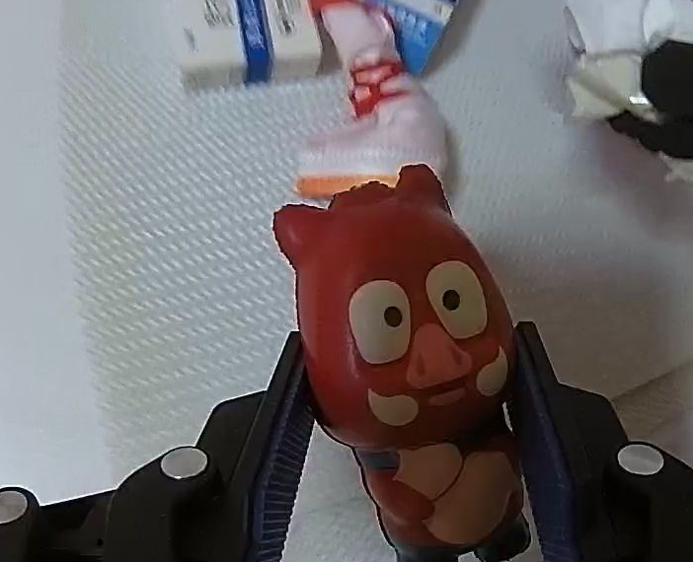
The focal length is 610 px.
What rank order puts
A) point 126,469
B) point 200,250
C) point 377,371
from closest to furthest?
1. point 377,371
2. point 126,469
3. point 200,250

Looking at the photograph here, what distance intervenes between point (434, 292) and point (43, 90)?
0.649 ft

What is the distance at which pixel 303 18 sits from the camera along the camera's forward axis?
23.8cm

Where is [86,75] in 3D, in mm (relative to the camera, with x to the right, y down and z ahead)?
(-108, -81, 223)

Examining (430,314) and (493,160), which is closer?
(430,314)

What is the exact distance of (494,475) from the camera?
0.332 ft

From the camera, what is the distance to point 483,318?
10.1 centimetres

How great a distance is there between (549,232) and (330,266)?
0.541 feet

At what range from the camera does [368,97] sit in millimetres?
238

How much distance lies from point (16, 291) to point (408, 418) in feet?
0.529

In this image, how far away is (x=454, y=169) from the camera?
242 millimetres

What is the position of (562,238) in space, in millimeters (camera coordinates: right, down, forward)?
(90, -17, 243)

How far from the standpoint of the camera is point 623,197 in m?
0.256

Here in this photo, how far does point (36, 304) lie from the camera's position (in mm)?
194

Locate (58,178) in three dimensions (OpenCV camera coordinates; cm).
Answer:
(-10.9, -3.5, 20.8)

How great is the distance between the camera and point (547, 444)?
81 millimetres

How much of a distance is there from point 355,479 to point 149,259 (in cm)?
10.3

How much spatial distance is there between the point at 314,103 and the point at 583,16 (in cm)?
11.9

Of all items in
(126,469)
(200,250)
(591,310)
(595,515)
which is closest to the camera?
(595,515)

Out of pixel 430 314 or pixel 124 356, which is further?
pixel 124 356

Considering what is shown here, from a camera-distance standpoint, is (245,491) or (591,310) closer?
(245,491)

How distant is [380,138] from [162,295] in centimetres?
9.9

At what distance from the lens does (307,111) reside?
0.777 feet
